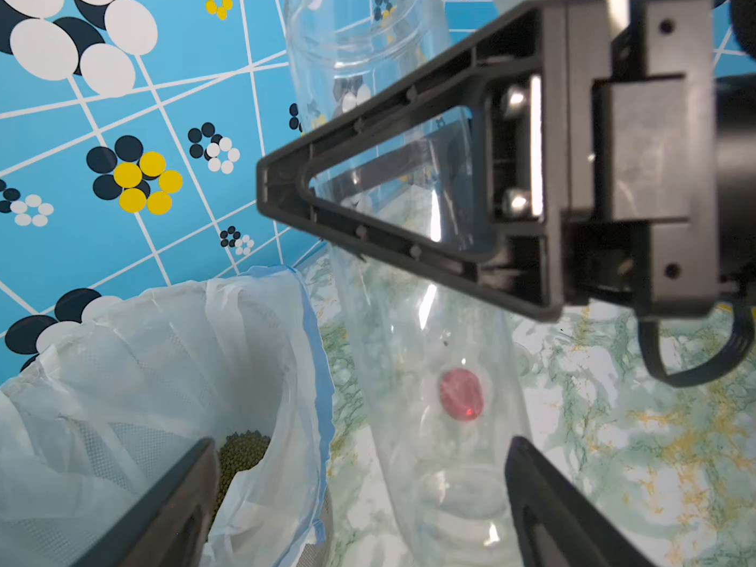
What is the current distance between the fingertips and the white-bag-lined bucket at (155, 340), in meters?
0.33
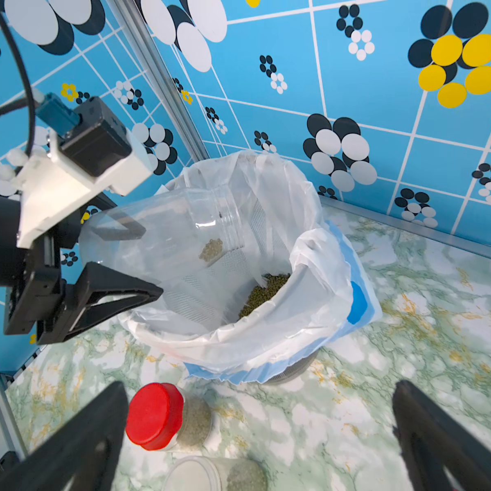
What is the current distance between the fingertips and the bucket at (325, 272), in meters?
0.16
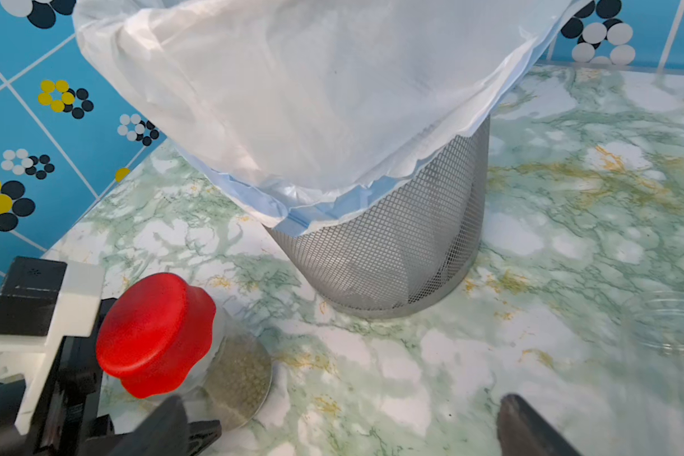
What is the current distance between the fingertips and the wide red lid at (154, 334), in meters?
0.18
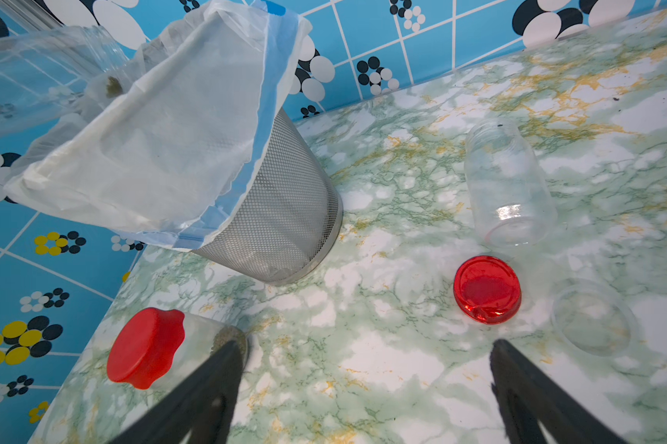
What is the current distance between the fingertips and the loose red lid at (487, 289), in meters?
0.22
